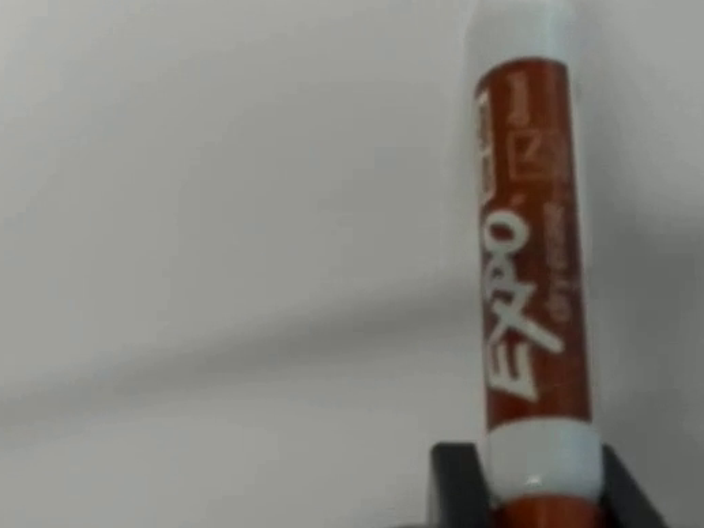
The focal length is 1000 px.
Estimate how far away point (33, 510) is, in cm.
20.9
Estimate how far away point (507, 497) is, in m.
0.154
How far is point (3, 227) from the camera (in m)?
0.192
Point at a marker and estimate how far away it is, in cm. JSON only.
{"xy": [545, 442], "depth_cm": 15.5}
